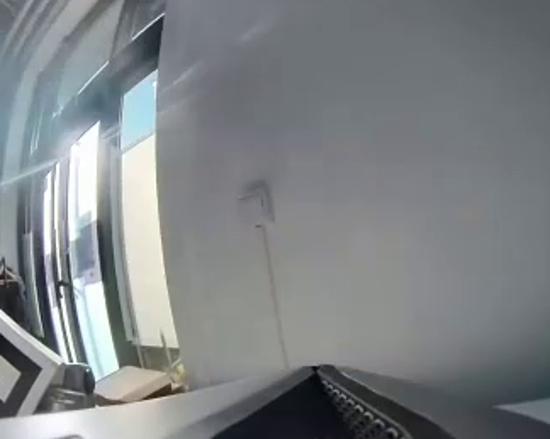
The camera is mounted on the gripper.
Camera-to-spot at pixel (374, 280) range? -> 21.0 in.
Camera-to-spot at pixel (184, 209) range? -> 32.6 in.
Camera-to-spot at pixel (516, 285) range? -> 15.0 in.
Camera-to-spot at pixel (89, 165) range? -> 69.9 in.
